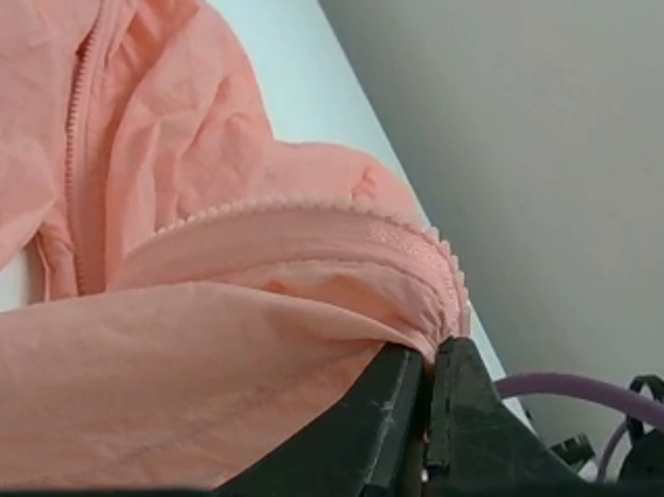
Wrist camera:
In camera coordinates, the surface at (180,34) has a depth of 19.5 in.
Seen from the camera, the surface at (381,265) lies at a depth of 5.8 in.
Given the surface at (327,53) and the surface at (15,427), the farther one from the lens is the surface at (327,53).
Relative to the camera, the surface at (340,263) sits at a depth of 5.9 in.
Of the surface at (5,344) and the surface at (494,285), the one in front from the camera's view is the surface at (5,344).
